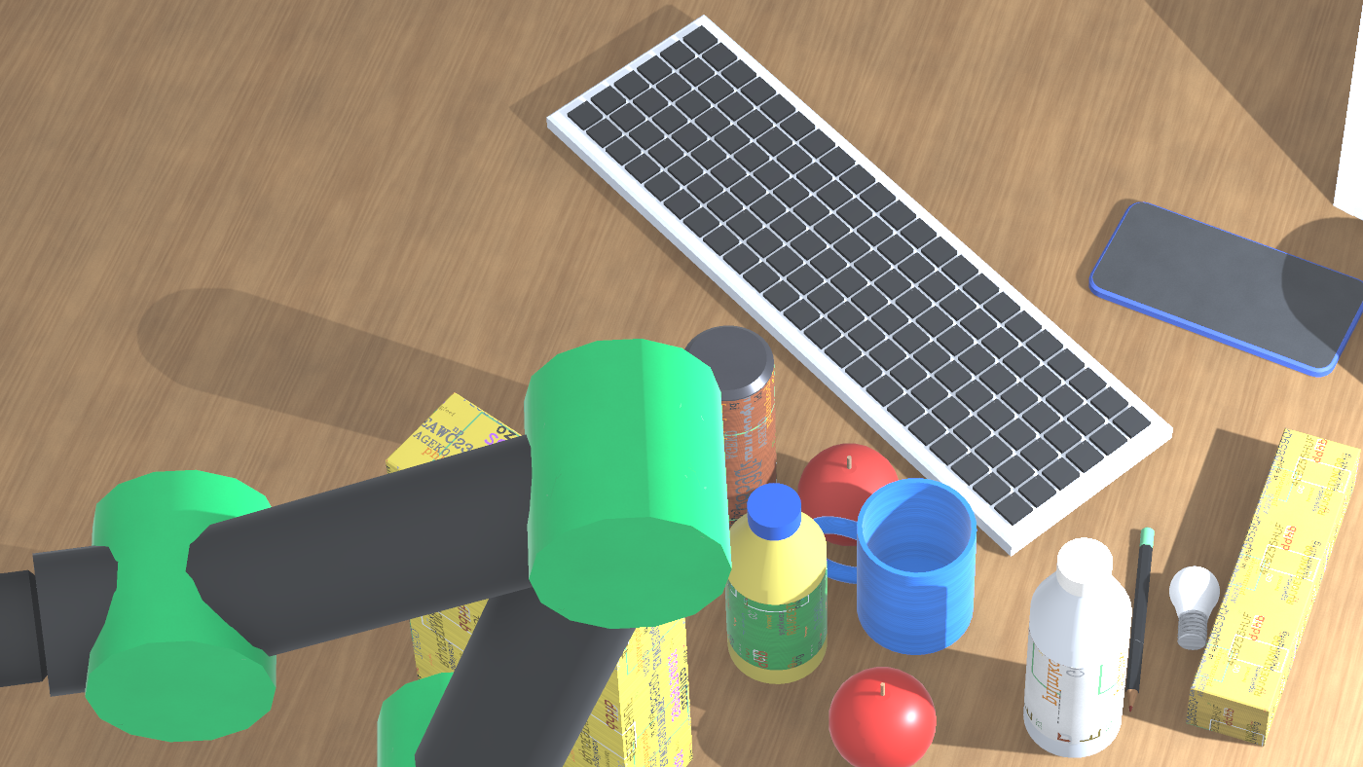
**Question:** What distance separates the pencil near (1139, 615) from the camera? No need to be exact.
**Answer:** Approximately 8ft

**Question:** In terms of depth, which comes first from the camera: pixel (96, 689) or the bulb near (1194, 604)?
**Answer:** Pixel (96, 689)

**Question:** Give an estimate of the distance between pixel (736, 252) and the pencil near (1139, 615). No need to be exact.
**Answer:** Approximately 1ft

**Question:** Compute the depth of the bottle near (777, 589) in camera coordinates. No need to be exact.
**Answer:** Approximately 8ft

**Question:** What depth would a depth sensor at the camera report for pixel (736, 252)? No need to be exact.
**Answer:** Approximately 9ft

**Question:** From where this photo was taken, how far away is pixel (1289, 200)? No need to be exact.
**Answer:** Approximately 9ft

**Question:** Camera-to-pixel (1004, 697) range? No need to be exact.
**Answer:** Approximately 8ft

